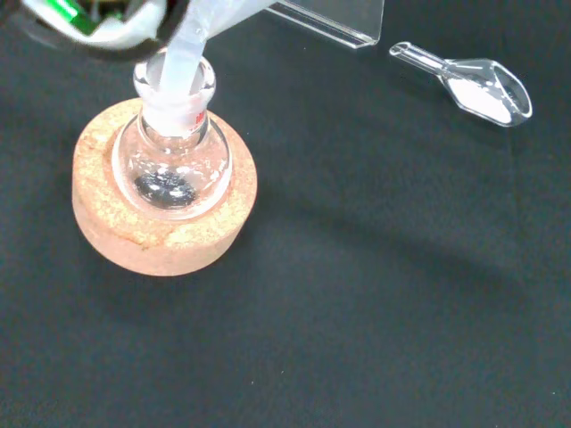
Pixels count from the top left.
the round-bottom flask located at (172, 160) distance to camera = 22.0 centimetres.
